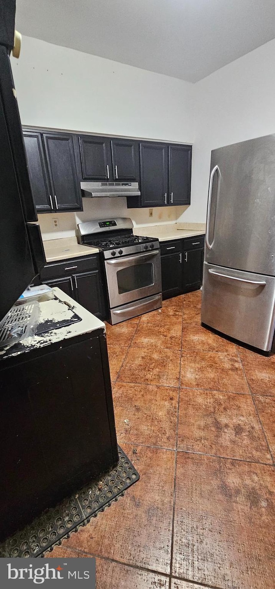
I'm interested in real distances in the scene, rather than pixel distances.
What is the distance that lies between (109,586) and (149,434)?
0.66 m

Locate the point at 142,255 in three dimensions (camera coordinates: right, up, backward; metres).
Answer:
(0.06, 0.46, -2.88)

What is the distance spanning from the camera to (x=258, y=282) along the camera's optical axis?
2.04 metres

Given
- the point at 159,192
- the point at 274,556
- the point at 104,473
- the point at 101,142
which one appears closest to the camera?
the point at 274,556

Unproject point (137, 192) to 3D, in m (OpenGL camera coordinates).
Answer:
(0.00, 1.29, -3.04)

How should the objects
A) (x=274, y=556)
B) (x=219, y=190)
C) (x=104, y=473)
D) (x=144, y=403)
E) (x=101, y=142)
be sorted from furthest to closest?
(x=101, y=142), (x=219, y=190), (x=144, y=403), (x=104, y=473), (x=274, y=556)

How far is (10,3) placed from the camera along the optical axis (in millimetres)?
549

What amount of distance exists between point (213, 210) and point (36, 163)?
180 centimetres

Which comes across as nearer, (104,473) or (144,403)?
(104,473)

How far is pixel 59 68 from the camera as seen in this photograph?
2.47 metres

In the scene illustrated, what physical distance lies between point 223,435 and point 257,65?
143 inches

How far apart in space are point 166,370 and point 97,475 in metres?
0.99

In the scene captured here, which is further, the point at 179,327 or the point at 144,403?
the point at 179,327

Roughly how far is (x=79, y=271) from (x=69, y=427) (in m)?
1.79

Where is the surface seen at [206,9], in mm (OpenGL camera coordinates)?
(583, 2411, -2029)

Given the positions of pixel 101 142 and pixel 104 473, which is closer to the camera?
pixel 104 473

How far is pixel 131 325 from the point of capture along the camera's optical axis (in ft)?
9.41

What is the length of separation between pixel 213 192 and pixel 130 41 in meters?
1.78

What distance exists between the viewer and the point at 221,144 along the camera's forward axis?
10.5ft

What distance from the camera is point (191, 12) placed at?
2053 mm

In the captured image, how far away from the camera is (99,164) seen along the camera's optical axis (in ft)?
9.00

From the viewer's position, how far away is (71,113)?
2.61 metres

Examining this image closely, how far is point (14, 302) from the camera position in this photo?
67cm
